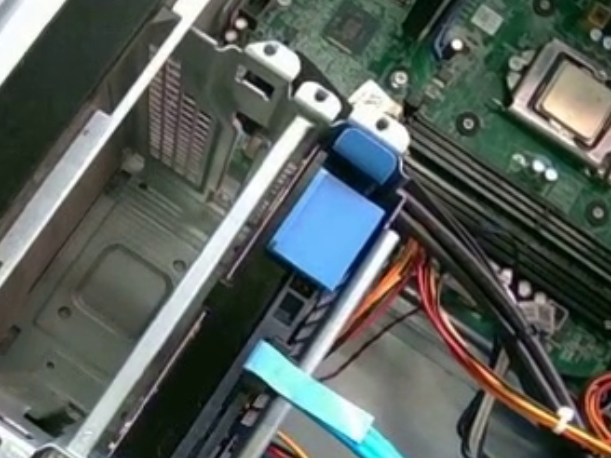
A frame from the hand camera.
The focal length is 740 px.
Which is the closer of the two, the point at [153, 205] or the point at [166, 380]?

point at [166, 380]

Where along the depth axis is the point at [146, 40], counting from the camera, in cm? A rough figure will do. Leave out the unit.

18

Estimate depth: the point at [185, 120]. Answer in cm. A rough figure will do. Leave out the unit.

27

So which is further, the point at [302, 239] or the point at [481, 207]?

point at [481, 207]

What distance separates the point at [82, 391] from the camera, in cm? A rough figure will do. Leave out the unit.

32

